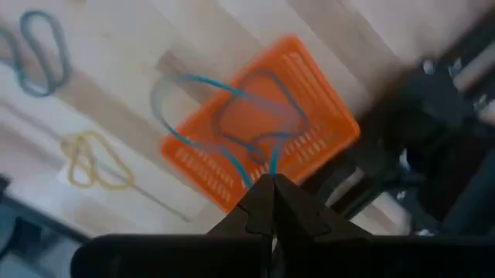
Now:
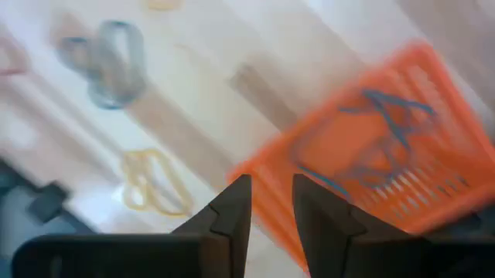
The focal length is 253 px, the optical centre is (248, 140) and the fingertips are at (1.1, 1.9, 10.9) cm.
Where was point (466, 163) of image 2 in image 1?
[340, 122]
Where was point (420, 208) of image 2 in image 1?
[315, 154]
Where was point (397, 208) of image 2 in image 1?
[301, 156]
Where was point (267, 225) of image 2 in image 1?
[200, 187]
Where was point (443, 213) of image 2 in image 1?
[328, 156]
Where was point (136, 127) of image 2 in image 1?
[69, 112]
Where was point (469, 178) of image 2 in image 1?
[342, 132]
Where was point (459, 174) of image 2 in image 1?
[336, 129]
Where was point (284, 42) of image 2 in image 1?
[195, 30]
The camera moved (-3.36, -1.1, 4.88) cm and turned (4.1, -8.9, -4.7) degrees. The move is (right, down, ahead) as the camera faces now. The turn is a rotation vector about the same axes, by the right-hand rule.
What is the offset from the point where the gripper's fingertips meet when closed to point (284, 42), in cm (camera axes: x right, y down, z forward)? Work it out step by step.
In image 1: (195, 30)
Lens distortion: small
Without the rotation = (195, 30) rotated by (-4.1, 8.9, 4.7) degrees = (244, 50)
Parallax in x = 244 - 284 = -40 px
Pixels from centre = 244 - 248 = -4 px
Depth = (focal length · move right - pixels from centre · move ahead) / parallax = (253 · (-3.36) - (-4) · 4.88) / (-40) = (-850.08 - (-19.52)) / (-40) = -830.56 / (-40) = 20.8 cm
Right of the camera ≈ 2.9 cm
Down from the camera ≈ -8.2 cm
Offset = (right, down, depth) - fingertips = (2.9, -8.2, 20.8) - (1.1, 1.9, 10.9) = (1.8, -10.1, 9.9) cm
Between the fingers? no
